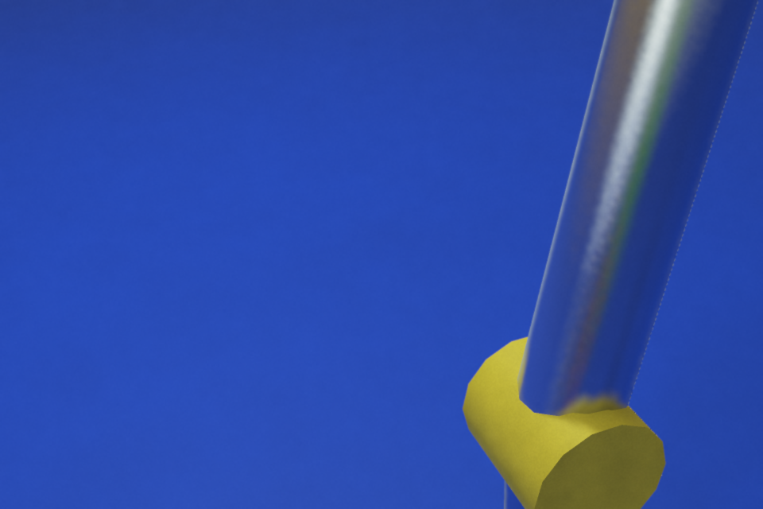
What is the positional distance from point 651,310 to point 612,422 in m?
0.044

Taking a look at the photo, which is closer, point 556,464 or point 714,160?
point 556,464

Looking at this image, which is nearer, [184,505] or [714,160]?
[184,505]

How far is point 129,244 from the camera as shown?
2.653 ft

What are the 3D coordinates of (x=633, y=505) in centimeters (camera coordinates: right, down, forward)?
(9.9, 9.9, 38.9)

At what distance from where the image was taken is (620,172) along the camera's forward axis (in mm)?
328

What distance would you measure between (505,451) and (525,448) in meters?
0.014

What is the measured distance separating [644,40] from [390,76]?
2.592 feet

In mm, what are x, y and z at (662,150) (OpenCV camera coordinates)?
(91, -34, 321)

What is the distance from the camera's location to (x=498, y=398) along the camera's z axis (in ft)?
1.294

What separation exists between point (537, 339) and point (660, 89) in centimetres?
10.7

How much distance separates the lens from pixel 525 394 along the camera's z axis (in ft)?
1.252

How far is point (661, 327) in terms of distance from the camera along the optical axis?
67.3cm

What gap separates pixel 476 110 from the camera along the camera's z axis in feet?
3.267

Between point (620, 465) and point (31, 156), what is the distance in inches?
29.62

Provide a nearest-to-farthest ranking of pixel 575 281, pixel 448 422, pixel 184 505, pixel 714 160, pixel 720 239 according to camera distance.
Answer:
pixel 575 281
pixel 184 505
pixel 448 422
pixel 720 239
pixel 714 160

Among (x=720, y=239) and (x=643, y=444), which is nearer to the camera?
(x=643, y=444)

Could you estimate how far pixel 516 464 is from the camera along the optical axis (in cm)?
37.8

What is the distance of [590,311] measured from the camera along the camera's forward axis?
0.350 meters

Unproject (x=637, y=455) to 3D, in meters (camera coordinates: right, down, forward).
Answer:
(0.097, 0.076, 0.375)

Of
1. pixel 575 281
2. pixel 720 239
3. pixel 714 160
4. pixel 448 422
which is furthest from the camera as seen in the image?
pixel 714 160

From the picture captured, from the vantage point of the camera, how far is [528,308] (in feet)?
2.297

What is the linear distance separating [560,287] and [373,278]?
1.294 feet
